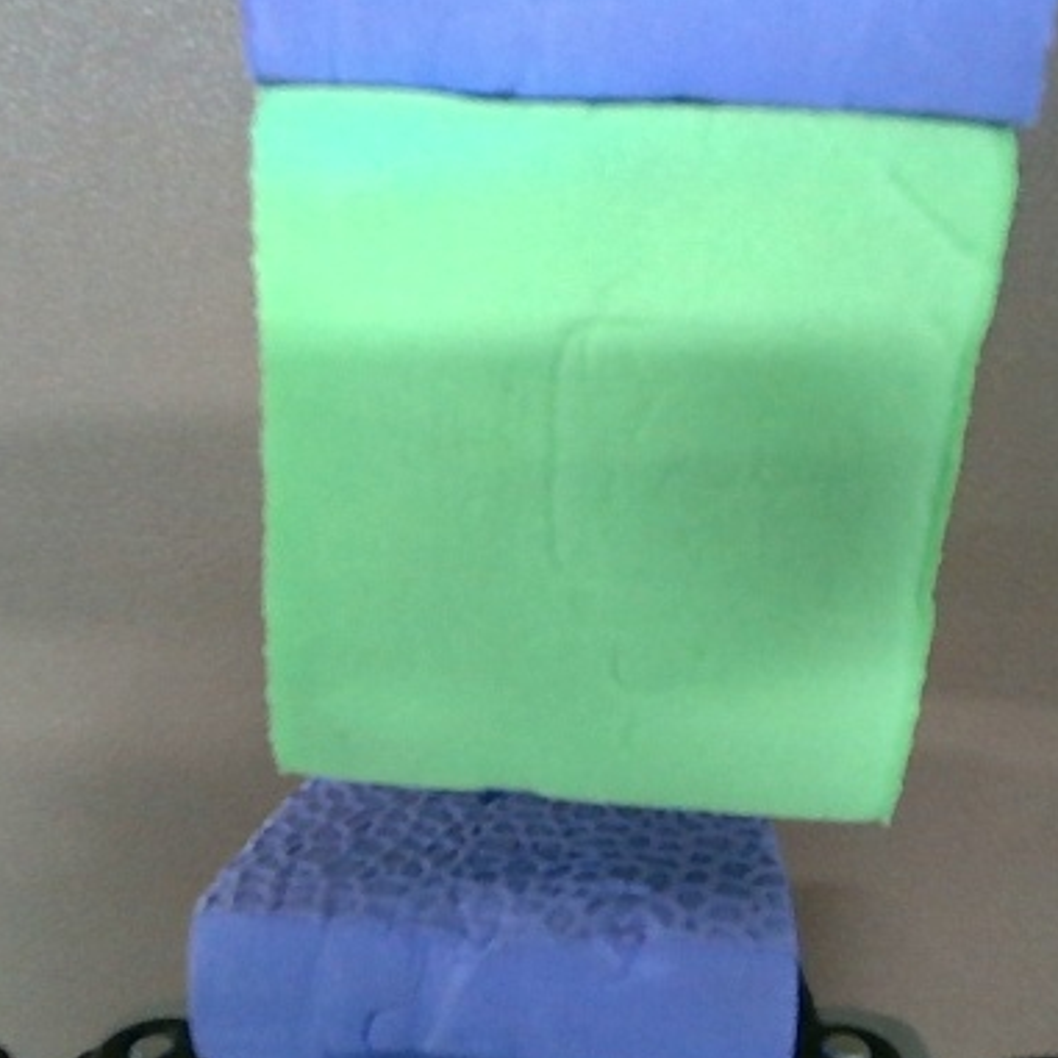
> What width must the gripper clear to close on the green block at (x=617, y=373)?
That'd be about 5.6 cm.
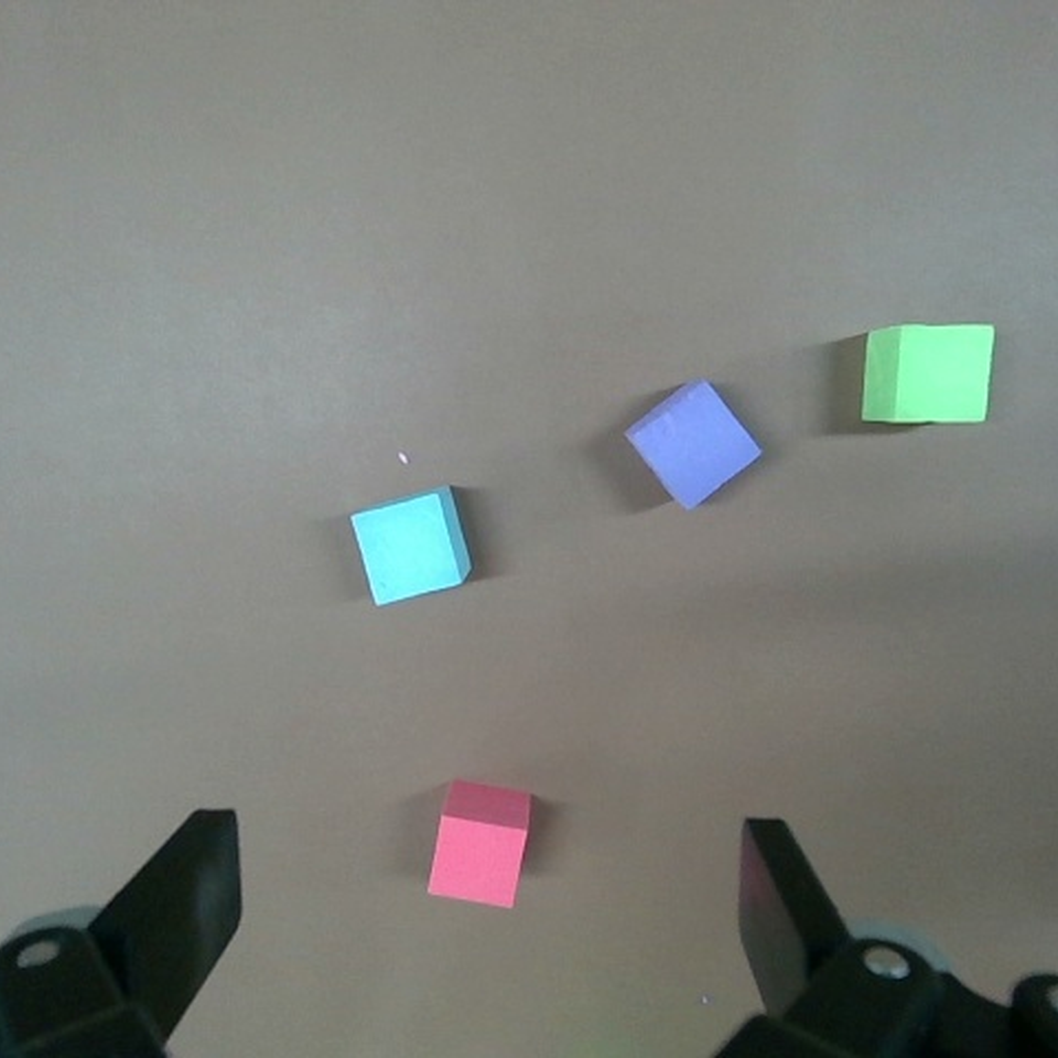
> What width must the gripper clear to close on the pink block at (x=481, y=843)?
That'd be about 5.8 cm.
